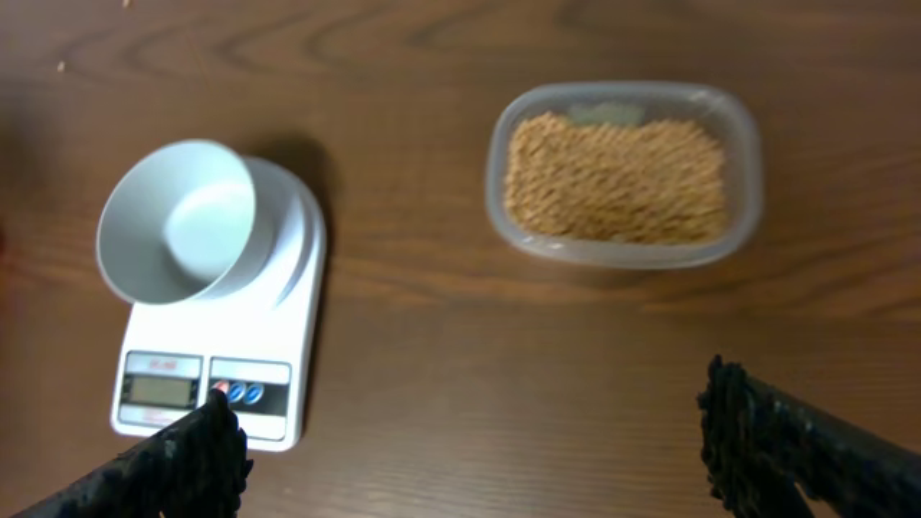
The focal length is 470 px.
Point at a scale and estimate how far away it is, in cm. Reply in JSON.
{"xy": [228, 344], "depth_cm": 34.9}
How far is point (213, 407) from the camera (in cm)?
9.1
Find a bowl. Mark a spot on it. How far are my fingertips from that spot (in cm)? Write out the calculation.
Where the fingertips would meet: at (455, 428), depth: about 9.5 cm
Bowl: at (651, 101), depth: about 30.5 cm
Ahead = object depth - fingertip depth = 30.5 - 9.5 = 21.0 cm
Right of the fingertips: about 12.8 cm
Down from the fingertips: about -13.7 cm
Total distance = sqrt(ahead^2 + right^2 + down^2) = sqrt(21.0^2 + 12.8^2 + (-13.7)^2) = 28.2 cm
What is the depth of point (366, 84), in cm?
42.5
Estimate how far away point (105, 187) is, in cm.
43.8
